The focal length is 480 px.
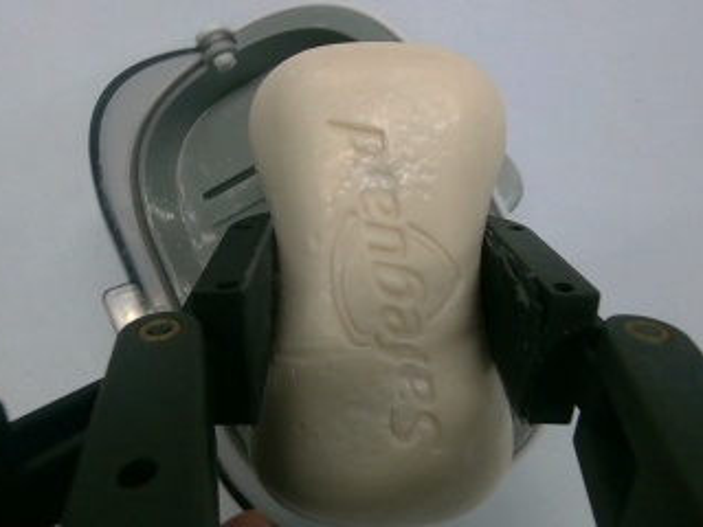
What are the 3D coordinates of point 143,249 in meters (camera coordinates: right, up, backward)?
(-0.052, 0.004, -0.120)

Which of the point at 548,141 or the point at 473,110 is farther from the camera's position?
the point at 548,141

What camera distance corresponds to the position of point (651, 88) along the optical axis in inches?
6.83

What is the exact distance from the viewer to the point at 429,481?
0.278 feet

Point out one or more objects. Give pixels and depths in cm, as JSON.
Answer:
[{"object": "grey soap dish", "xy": [159, 185], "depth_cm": 12.9}]

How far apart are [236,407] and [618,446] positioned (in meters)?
0.06

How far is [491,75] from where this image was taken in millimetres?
170

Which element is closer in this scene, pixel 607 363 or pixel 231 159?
pixel 607 363

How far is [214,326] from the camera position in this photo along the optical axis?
2.99 inches

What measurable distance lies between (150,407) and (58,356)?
0.12 m

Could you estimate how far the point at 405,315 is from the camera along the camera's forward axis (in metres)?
0.09

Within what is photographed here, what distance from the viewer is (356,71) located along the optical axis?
88mm

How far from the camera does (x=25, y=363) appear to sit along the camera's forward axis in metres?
0.15

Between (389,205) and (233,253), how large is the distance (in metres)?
0.03

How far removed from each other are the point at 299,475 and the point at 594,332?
0.183 feet

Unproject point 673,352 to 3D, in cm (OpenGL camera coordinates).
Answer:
(4.6, -1.3, -6.8)

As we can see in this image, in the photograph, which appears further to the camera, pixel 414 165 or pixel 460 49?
pixel 460 49

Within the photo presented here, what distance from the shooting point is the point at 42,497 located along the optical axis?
0.06 metres
